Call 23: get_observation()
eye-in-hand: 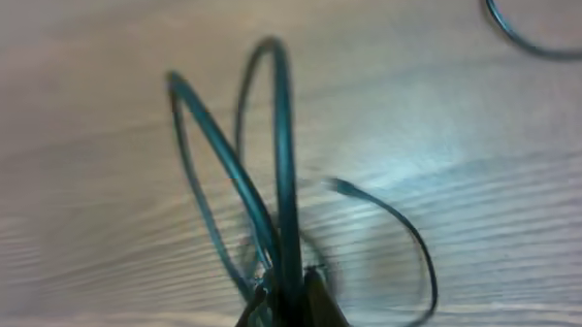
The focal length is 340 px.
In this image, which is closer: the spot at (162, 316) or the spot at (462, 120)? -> spot at (462, 120)
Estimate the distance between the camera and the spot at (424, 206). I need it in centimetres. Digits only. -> 29.2
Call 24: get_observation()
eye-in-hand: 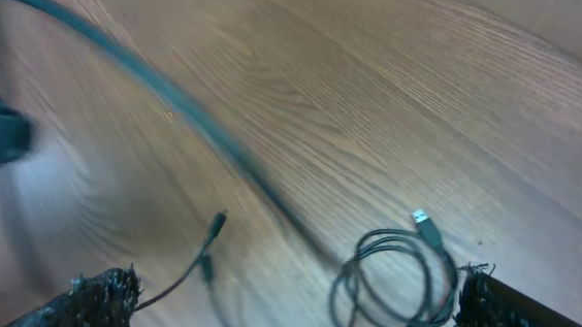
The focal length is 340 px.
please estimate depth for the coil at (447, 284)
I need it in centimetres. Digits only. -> 31.5
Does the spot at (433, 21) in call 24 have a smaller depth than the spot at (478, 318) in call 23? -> nope
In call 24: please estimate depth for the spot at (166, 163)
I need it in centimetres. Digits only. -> 44.6
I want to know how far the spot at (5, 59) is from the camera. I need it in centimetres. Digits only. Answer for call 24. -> 62.2
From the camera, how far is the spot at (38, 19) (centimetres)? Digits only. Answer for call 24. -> 64.8
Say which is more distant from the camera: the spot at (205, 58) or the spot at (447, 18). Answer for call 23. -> spot at (205, 58)
